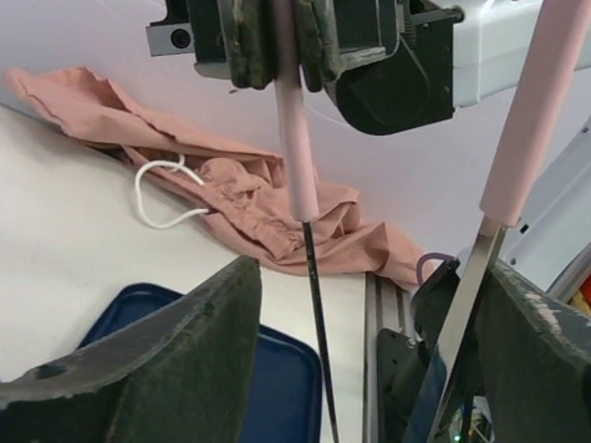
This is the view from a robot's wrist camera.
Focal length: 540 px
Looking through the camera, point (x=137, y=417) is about 7.2 centimeters away.
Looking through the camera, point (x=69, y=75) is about 68.0 centimeters away.
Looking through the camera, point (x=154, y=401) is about 7.7 centimeters away.
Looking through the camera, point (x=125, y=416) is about 6.8 centimeters away.
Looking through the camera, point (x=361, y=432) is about 46.3 centimeters away.
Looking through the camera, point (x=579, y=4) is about 10.5 centimeters away.
